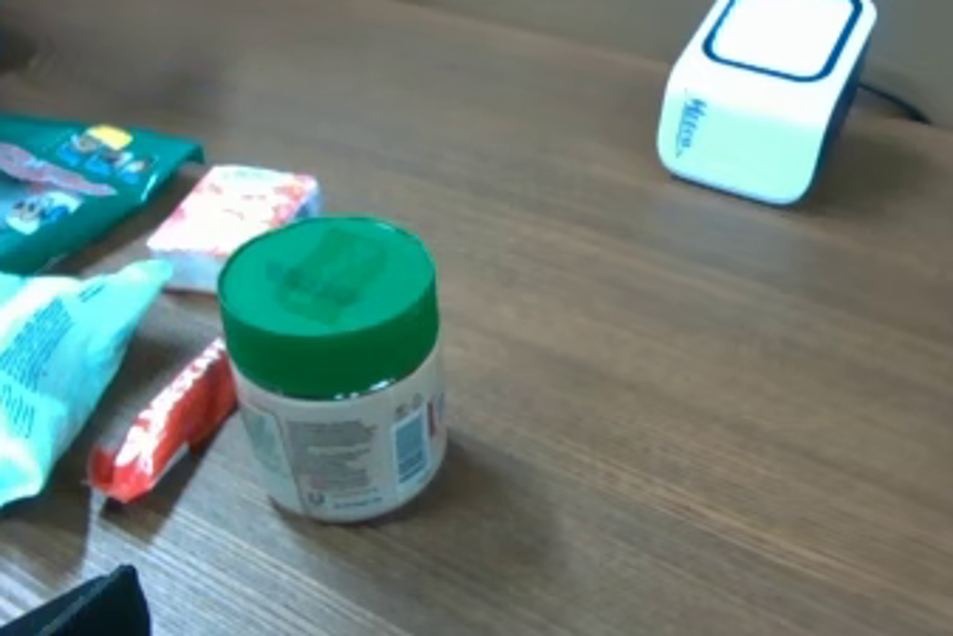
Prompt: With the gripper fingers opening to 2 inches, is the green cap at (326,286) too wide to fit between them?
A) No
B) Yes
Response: B

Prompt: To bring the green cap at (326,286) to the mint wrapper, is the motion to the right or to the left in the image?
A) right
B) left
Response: B

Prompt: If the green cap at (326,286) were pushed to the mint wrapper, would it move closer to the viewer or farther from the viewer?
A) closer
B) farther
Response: B

